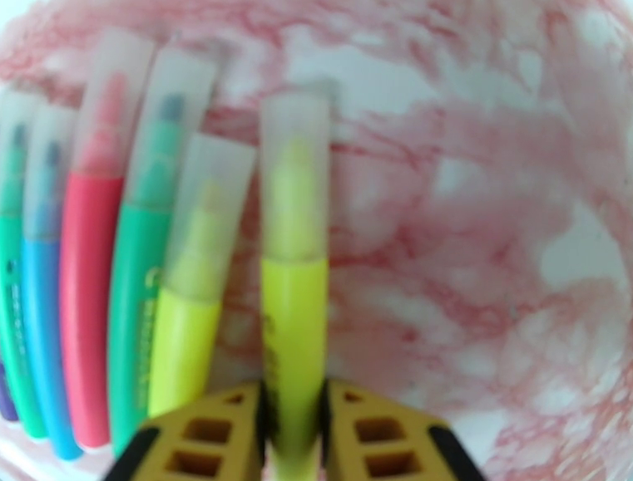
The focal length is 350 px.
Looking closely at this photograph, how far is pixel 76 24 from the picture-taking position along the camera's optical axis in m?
0.068

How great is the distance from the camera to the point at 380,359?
0.094m

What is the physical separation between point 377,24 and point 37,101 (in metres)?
0.102

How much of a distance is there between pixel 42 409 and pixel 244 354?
0.276 ft

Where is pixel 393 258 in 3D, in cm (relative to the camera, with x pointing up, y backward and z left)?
(-0.5, -8.8, -2.0)

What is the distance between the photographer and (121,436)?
0.081 m

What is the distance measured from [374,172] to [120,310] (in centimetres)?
7.2

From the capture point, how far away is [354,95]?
0.259ft

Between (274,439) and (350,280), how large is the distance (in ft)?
0.162

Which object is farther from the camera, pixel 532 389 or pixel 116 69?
pixel 532 389

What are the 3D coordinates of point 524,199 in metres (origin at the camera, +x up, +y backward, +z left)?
(0.011, -0.087, -0.061)

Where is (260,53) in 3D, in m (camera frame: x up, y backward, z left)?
(0.046, -0.075, 0.013)

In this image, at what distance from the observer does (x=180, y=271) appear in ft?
0.243

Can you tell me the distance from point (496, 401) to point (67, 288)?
0.141m

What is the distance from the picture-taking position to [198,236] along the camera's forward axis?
0.074 meters

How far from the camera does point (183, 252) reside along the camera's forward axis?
0.242ft

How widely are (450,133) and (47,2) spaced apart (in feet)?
0.444

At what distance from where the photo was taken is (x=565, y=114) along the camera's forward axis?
8.2 centimetres

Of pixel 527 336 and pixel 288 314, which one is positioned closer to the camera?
pixel 288 314

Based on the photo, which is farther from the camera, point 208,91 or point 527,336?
point 527,336

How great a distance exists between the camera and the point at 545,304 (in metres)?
0.094
